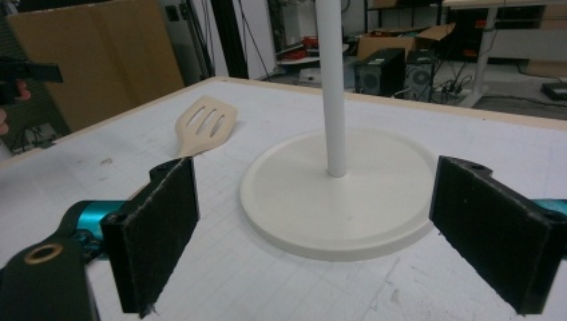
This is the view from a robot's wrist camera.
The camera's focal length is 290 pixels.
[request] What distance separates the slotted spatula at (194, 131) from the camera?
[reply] It's 42.3 centimetres away.
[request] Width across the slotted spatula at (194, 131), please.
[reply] Just about 8.6 centimetres.
